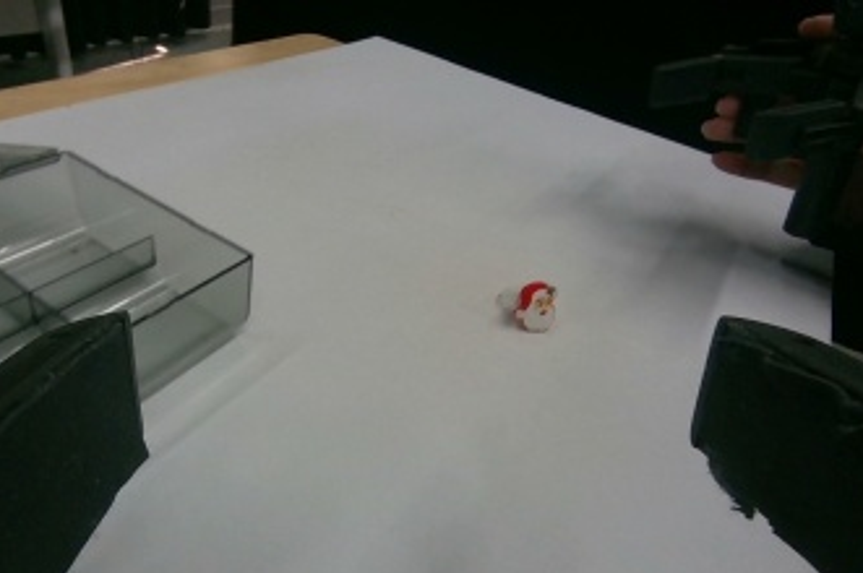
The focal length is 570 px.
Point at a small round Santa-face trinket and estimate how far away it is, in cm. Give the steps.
Location: (530, 303)
Opposite edges: (527, 285), (527, 329)
Size in the image = 329 - 285 = 44 px
Actual size ~ 2.3 cm
Depth = focal length * actual size / size in the image = 570 * 2.3 / 44 = 29.8 cm
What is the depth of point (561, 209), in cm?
40.7
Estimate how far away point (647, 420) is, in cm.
25.8
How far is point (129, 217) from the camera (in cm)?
26.5
